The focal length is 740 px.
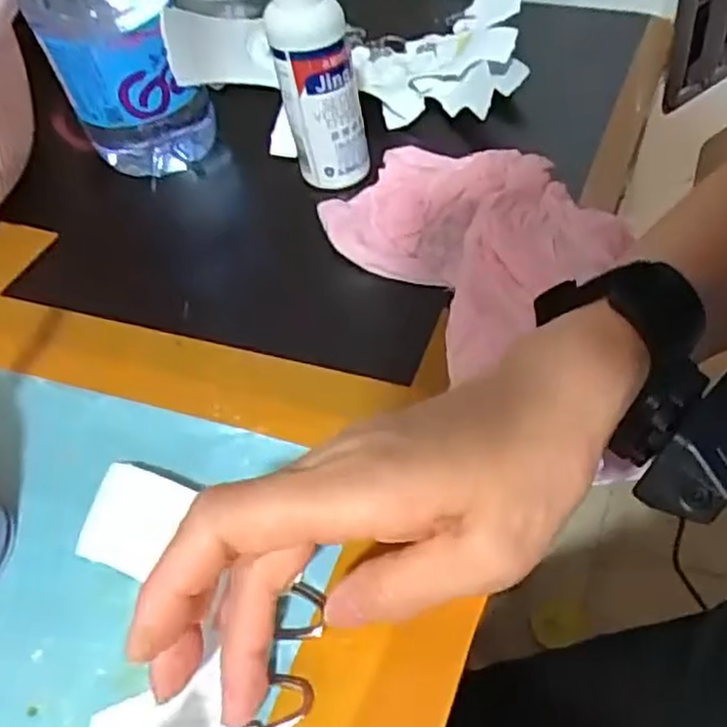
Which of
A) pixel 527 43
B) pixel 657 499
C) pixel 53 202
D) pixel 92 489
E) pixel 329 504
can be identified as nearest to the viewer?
pixel 329 504

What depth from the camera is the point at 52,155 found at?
46.2 centimetres

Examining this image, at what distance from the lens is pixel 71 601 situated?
289 millimetres

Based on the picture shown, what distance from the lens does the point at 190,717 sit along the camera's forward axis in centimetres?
24.9

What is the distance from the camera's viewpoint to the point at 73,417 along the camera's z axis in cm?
34.7

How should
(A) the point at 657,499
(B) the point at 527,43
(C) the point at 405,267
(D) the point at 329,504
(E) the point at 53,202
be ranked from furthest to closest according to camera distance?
(B) the point at 527,43
(E) the point at 53,202
(C) the point at 405,267
(A) the point at 657,499
(D) the point at 329,504

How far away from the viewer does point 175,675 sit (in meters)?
0.231

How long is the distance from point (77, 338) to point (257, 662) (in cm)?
20.3

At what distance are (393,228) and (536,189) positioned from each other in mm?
77

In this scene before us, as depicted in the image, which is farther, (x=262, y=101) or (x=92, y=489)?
(x=262, y=101)

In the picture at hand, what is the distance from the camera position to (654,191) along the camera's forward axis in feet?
2.772

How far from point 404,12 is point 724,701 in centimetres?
52.8

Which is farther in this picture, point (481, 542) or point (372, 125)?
point (372, 125)

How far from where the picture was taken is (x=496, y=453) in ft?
0.705

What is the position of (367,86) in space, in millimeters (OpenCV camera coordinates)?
(5, -169, 465)

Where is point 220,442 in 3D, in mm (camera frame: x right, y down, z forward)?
(-58, 34, 324)

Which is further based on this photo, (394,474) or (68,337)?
(68,337)

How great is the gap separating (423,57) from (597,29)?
0.465ft

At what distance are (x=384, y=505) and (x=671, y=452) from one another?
11.3cm

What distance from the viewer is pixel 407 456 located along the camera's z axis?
0.212 metres

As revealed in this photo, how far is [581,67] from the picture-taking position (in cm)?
53.3

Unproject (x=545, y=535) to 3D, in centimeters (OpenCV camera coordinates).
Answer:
(5.4, 5.1, 21.3)

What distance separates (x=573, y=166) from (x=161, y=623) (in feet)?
1.669
